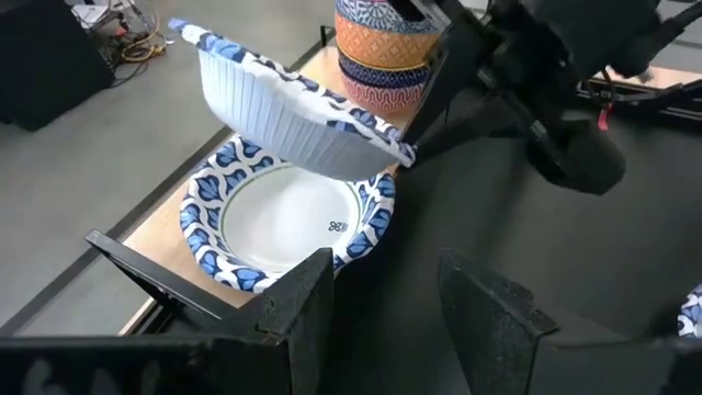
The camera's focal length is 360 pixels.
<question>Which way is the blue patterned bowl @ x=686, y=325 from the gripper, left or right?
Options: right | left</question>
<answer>right</answer>
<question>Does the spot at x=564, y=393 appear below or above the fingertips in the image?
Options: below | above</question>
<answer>below</answer>
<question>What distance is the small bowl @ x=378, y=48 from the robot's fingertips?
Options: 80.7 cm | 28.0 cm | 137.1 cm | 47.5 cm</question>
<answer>28.0 cm</answer>
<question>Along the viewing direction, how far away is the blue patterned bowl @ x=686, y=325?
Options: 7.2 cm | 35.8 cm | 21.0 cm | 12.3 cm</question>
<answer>35.8 cm</answer>
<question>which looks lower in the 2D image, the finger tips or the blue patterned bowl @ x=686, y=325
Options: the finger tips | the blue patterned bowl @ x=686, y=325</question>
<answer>the blue patterned bowl @ x=686, y=325</answer>
